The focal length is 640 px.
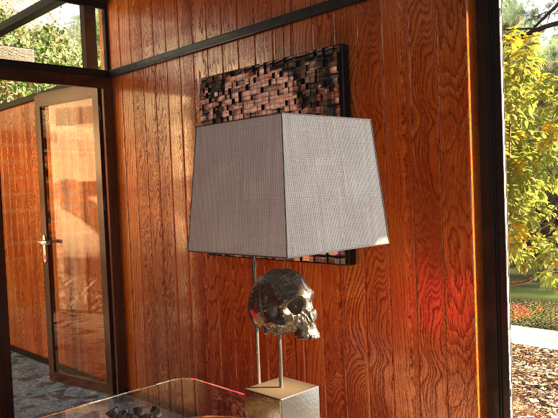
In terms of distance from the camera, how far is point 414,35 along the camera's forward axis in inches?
90.6

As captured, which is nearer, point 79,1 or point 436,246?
point 436,246

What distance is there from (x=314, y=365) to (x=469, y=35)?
1480 millimetres

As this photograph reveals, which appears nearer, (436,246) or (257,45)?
(436,246)

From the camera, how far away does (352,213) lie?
4.35 feet

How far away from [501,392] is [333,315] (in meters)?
0.74

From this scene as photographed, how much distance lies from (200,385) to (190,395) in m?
0.09

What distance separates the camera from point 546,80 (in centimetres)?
204

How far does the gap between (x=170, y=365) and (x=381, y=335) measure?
152cm

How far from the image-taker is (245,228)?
1274 millimetres

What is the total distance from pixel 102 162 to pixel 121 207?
30 cm

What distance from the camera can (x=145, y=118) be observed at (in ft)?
11.9

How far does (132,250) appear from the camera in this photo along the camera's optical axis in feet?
12.4

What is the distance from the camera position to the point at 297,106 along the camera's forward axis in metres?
2.64

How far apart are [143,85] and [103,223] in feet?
2.91

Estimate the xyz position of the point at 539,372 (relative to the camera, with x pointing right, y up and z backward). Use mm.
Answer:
(867, -544, -2106)

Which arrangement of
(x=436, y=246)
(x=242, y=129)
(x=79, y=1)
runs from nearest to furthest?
(x=242, y=129) → (x=436, y=246) → (x=79, y=1)

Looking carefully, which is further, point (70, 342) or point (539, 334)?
point (70, 342)

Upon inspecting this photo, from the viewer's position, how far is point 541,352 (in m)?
2.10

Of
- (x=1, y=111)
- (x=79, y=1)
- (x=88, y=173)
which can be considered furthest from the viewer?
(x=1, y=111)

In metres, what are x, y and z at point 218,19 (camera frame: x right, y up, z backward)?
(-0.29, 0.92, -3.10)

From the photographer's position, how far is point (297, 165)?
1.23 m

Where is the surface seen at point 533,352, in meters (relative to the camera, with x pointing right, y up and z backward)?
(0.85, -0.48, -2.12)
